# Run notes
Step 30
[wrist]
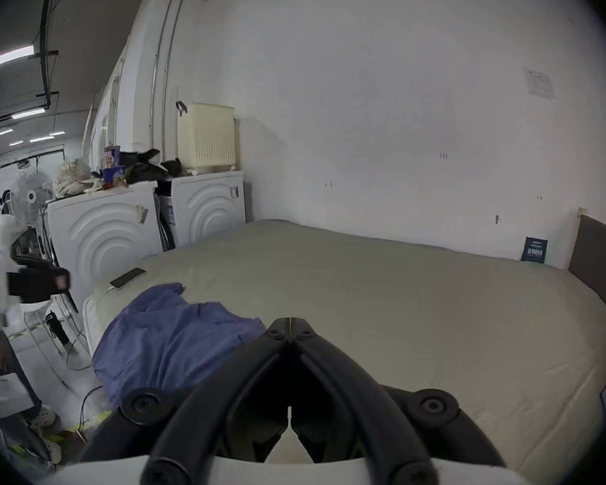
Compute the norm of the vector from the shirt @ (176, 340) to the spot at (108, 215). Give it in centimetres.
72.1

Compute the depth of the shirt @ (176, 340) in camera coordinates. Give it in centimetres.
37.1

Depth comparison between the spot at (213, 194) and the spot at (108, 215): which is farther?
spot at (213, 194)

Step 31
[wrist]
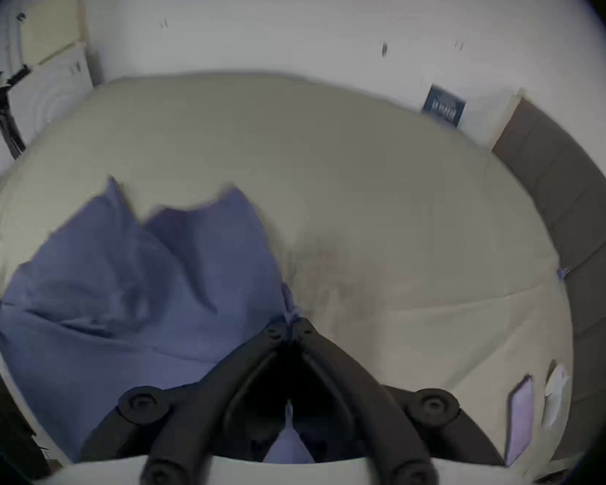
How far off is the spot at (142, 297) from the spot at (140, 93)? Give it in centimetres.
90.0

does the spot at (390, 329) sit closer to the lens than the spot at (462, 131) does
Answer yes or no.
yes

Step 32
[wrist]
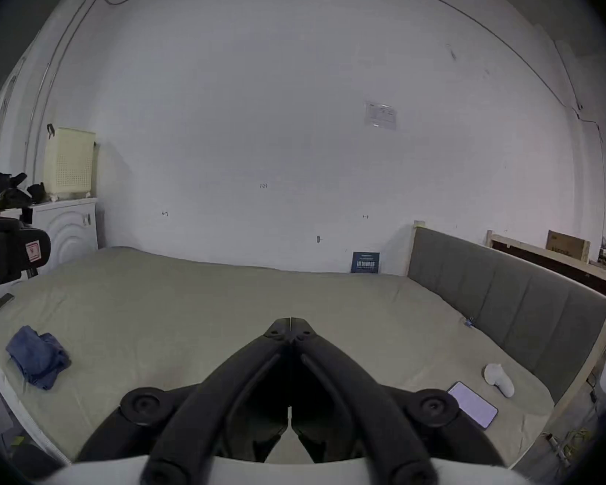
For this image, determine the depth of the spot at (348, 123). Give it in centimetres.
107.3

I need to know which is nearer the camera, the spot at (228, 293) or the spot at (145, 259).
spot at (228, 293)

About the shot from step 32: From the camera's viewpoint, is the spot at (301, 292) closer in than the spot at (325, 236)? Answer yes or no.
yes

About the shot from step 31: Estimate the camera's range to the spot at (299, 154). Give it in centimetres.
35.9

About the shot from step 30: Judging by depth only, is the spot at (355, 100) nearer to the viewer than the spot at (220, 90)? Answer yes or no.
yes

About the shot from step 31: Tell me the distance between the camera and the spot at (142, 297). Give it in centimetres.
16.7

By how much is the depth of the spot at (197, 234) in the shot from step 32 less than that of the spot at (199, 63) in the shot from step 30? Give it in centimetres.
23.2

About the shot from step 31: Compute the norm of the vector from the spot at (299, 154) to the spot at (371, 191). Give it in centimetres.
14.7

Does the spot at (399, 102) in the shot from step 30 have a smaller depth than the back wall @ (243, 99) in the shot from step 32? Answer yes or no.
yes

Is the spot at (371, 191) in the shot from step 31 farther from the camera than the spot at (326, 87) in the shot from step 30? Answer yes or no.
no

